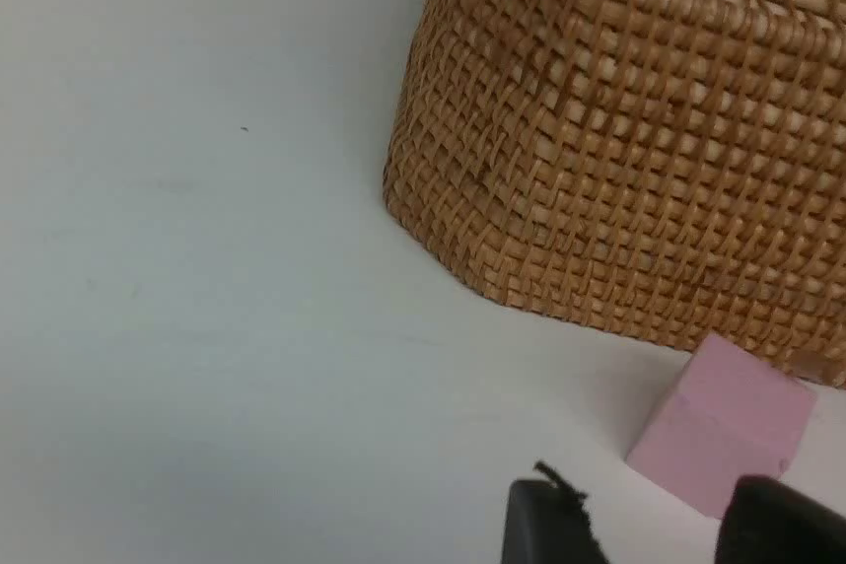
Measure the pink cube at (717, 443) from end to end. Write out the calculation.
Real span ≈ 4.6 cm
Edges: (682, 499), (768, 365)
Span in the image = sqrt((768 - 682)^2 + (499 - 365)^2) = 159 px
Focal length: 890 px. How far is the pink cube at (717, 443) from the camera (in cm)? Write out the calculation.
Depth = focal length * real span / span in the image = 890 * 4.6 / 159 = 25.7 cm
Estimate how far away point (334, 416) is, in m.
0.265
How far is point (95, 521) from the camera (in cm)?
22.5
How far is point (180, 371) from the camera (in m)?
0.265
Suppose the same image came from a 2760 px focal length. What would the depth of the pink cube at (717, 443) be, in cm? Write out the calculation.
Depth = focal length * real span / span in the image = 2760 * 4.6 / 159 = 79.8 cm
